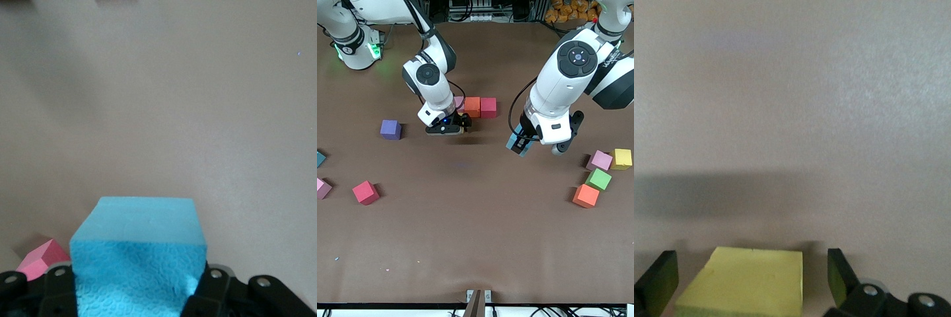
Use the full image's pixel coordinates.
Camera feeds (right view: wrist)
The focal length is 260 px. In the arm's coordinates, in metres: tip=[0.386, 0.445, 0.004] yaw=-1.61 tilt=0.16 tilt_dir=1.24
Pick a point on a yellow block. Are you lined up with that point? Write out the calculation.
Yellow block: at (745, 280)
Going straight down, the gripper lands at: (753, 252)
Gap right in the picture ≈ 0.003 m
Gap up in the picture ≈ -0.002 m
Picture right, in the arm's axes = (cos(yaw), sin(yaw)) = (cos(-1.61), sin(-1.61)) = (-0.039, -0.999)
Picture up, in the arm's axes = (-sin(yaw), cos(yaw)) = (0.999, -0.039)
Move = gap right * picture right + gap up * picture up = 0.003 * (-0.039, -0.999) + (-0.002) * (0.999, -0.039) = (-0.002, -0.003) m
Target = tip + move = (0.386, 0.445) + (-0.002, -0.003) = (0.384, 0.442) m
Distance to move = sqrt((-0.002)^2 + (-0.003)^2) = 0.004 m
Lined up (within 0.02 m)? 0.004 < 0.02, so yes
